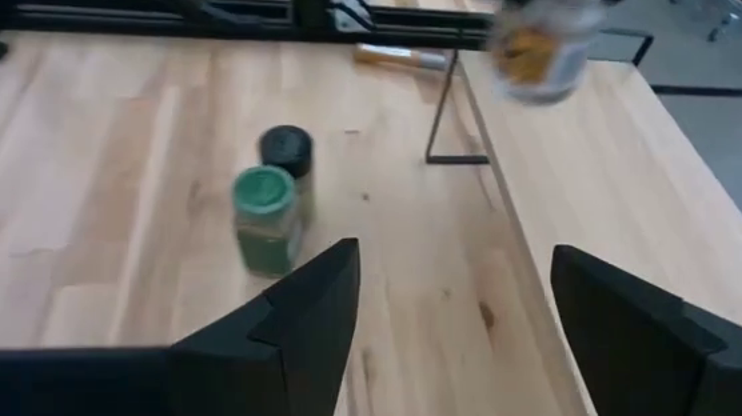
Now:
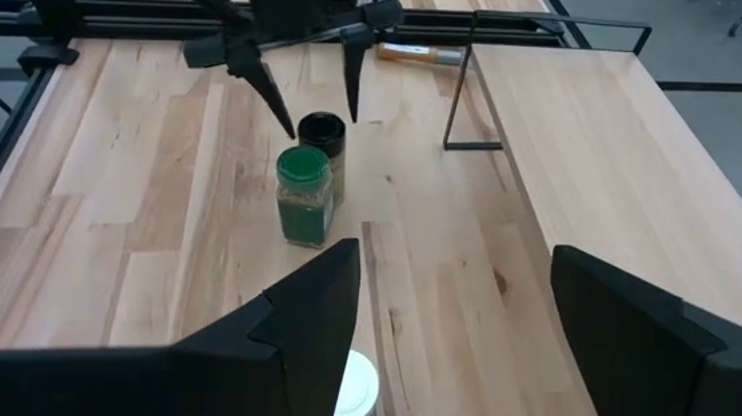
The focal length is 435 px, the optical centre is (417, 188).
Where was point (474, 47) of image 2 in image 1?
[461, 53]
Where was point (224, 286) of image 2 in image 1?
[171, 326]
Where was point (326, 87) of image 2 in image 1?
[298, 92]
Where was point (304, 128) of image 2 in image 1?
[268, 145]
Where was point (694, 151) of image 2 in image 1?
[702, 175]
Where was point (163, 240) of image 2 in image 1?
[99, 271]
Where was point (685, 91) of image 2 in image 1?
[665, 95]
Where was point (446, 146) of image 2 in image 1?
[428, 159]
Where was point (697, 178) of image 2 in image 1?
[707, 207]
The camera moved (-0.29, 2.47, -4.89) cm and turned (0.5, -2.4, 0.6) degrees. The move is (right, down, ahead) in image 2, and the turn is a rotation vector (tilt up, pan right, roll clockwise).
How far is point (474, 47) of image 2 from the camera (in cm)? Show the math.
Same point in image 1: (461, 53)
Lens distortion: small
Corrected for the turn = (461, 53) rotated by (-0.5, 2.4, -0.6) degrees = (478, 56)
Shift in y = 56 - 47 = 9 px, too small to triangulate
Depth ≈ 45.1 cm
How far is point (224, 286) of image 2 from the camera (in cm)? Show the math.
Same point in image 1: (171, 326)
Lens distortion: small
Corrected for the turn = (171, 326) rotated by (-0.5, 2.4, -0.6) degrees = (195, 329)
Shift in y = 329 - 286 = 43 px
Pixels from centre = 329 - 188 = 141 px
Depth = (focal length × move down - pixels from centre × move ahead) / shift = (435 × 2.47 - 141 × (-4.89)) / 43 = (1074.45 - (-689.49)) / 43 = 1763.94 / 43 = 41.0 cm
